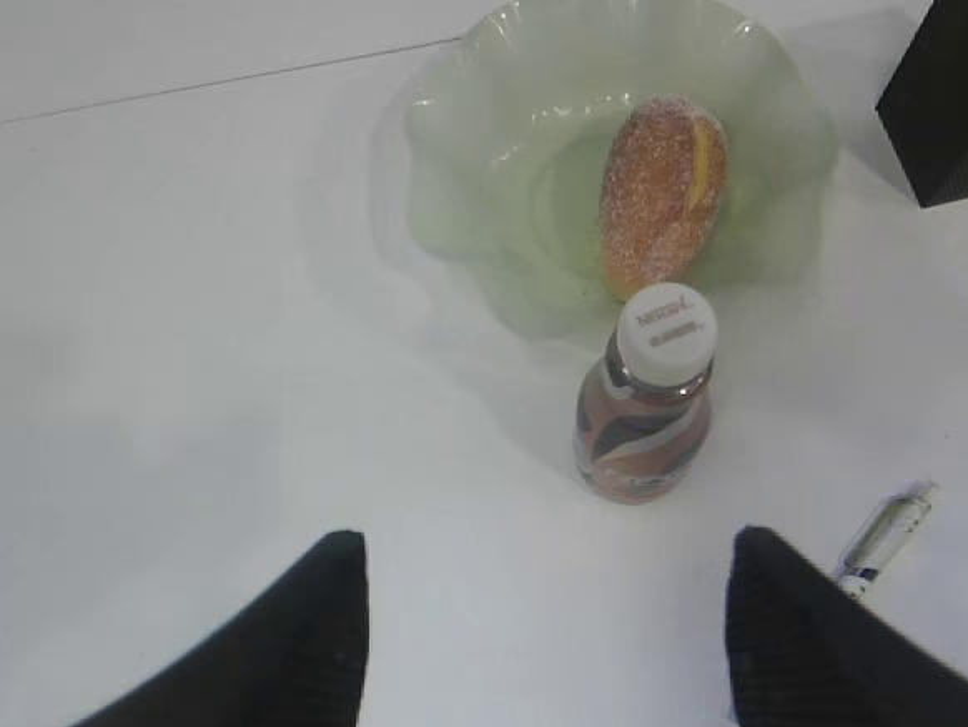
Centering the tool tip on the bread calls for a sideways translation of 0.058 meters to the right.
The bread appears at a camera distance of 0.395 meters.
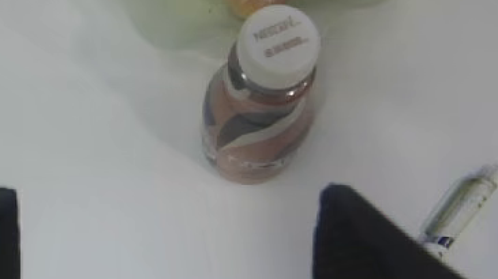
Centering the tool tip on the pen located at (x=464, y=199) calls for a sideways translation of 0.174 meters to the right.
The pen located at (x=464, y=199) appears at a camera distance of 0.389 meters.
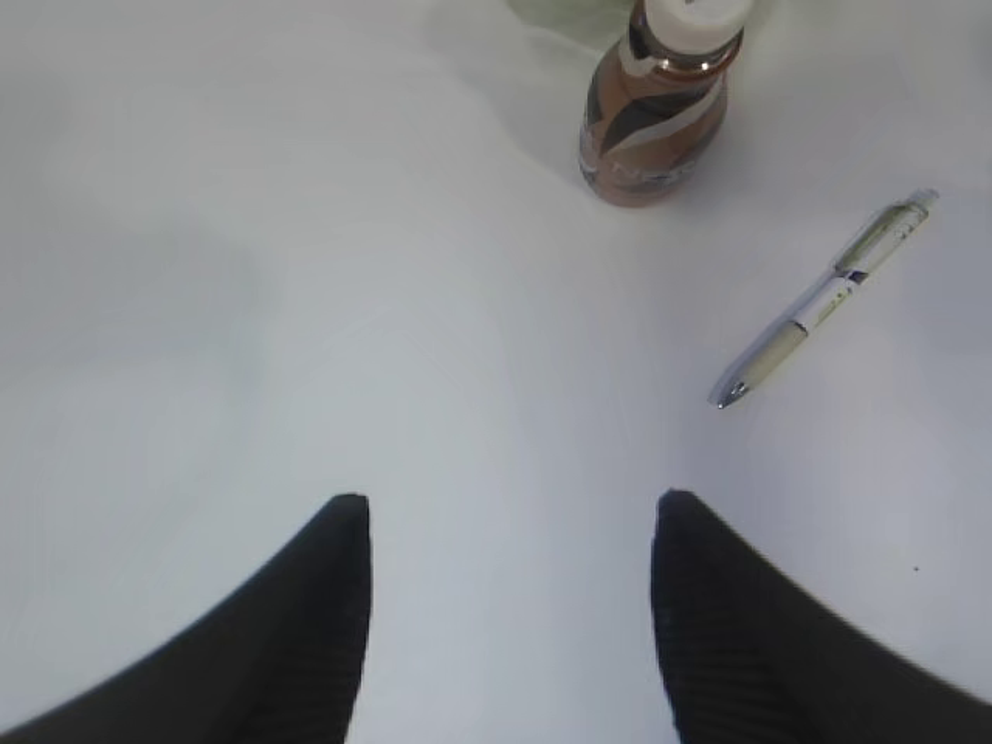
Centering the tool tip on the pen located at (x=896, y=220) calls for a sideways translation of 0.190 meters to the right.
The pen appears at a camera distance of 0.373 meters.
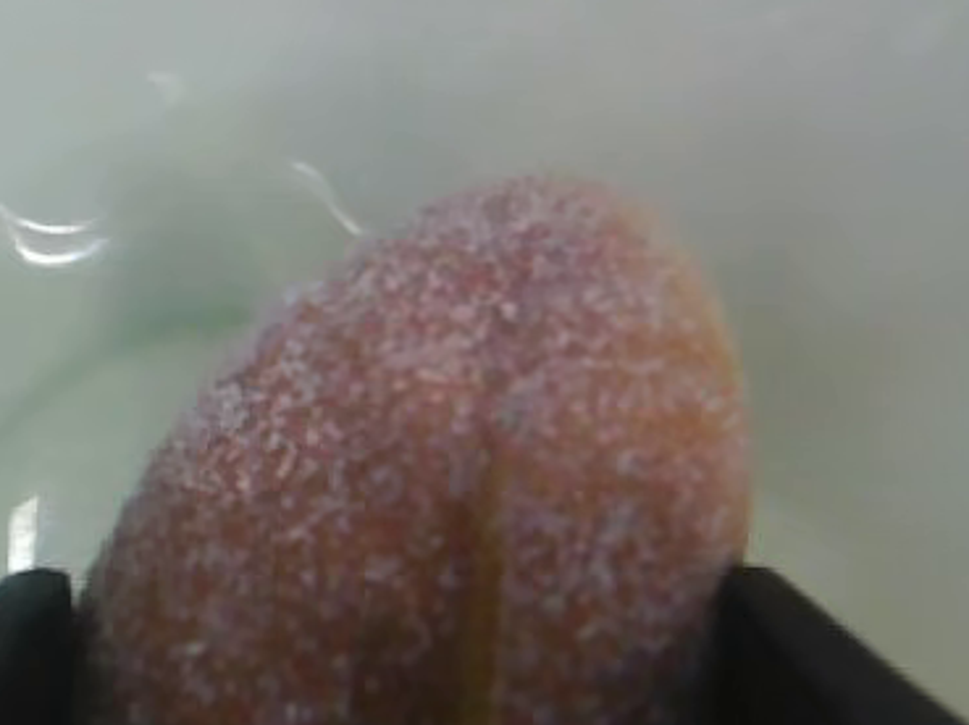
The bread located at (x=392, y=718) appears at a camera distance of 0.096 meters.
